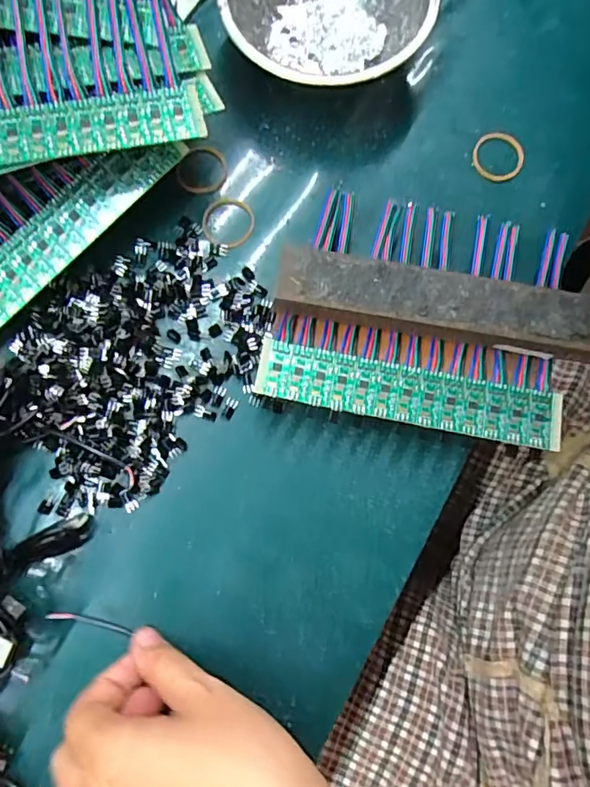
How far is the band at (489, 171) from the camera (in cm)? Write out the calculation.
Edge pixels: (471, 157), (525, 157)
True size ≈ 3.4 cm
Size in pixels = 525 − 471 = 54 px
Focal length ≈ 530 px
Depth = focal length × true size / size in pixels = 530 × 3.4 / 54 = 33.4 cm
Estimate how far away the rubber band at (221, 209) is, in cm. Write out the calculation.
Edge pixels: (201, 223), (255, 223)
True size ≈ 3.2 cm
Size in pixels = 255 − 201 = 54 px
Depth = focal length × true size / size in pixels = 530 × 3.2 / 54 = 31.4 cm
